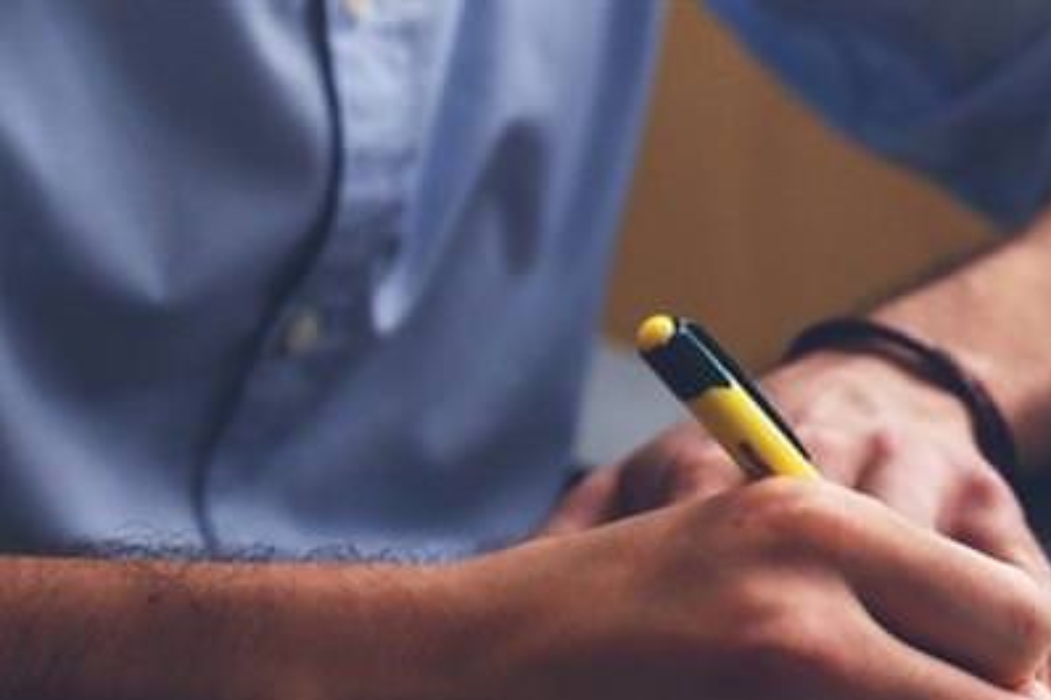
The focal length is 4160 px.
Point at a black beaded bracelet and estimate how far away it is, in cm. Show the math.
Pixel: (922, 371)
Opposite edges: (822, 320), (1015, 439)
Size in pixels = √((1015 - 822)² + (439 - 320)²) = 227 px
Real size ≈ 5.8 cm
Depth = focal length · real size / size in pixels = 4160 · 5.8 / 227 = 106.3 cm
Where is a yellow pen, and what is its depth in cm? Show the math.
Pixel: (722, 397)
Opposite edges: (645, 320), (798, 476)
Size in pixels = √((798 - 645)² + (476 - 320)²) = 219 px
Real size ≈ 4.5 cm
Depth = focal length · real size / size in pixels = 4160 · 4.5 / 219 = 85.5 cm
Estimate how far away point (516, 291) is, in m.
1.244
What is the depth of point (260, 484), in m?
1.152
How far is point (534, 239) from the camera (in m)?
1.241
